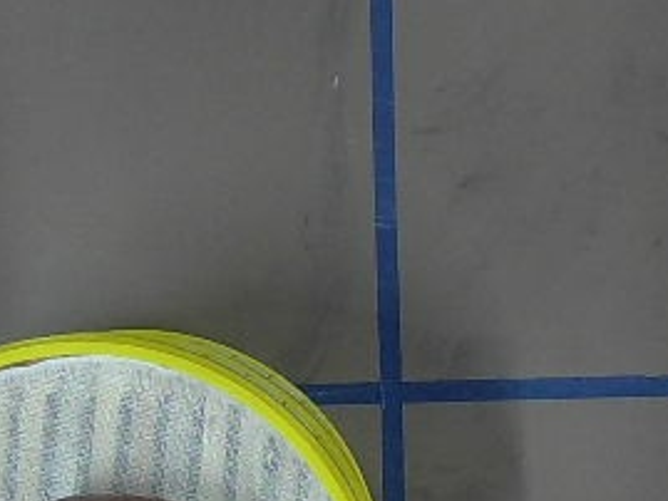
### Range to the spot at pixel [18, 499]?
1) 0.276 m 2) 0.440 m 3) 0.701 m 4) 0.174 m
2

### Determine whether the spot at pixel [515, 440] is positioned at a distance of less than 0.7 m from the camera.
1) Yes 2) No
1

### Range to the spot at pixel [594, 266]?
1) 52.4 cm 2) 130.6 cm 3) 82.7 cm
1

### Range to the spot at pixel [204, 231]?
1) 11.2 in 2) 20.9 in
2

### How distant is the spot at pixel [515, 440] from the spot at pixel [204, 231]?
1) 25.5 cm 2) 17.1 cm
2

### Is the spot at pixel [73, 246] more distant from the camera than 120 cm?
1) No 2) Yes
1

